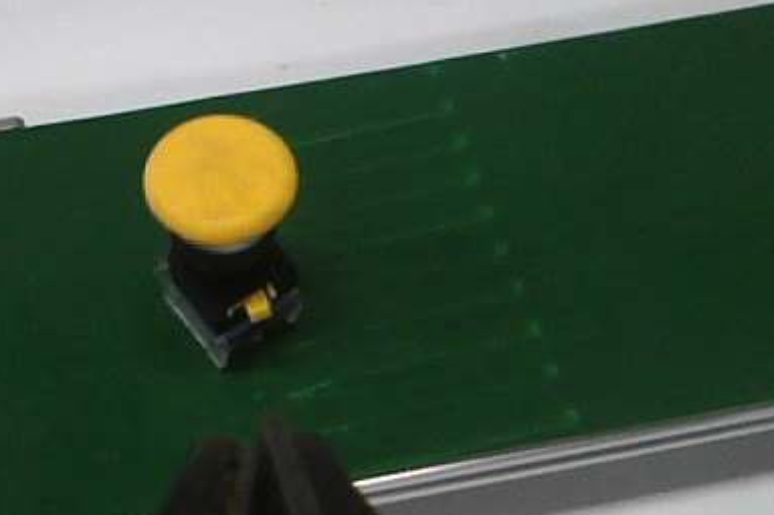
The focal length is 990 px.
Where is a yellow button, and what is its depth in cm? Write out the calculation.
Position in the image: (221, 176)
Edges: (144, 180), (298, 180)
Span in pixels = 298 − 144 = 154 px
True span ≈ 3.8 cm
Distance = focal length × true span / span in pixels = 990 × 3.8 / 154 = 24.4 cm
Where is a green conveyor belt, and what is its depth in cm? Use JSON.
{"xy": [611, 229], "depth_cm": 32.1}
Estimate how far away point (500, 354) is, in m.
0.30
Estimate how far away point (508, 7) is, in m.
0.46
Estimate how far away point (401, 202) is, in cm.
32.8
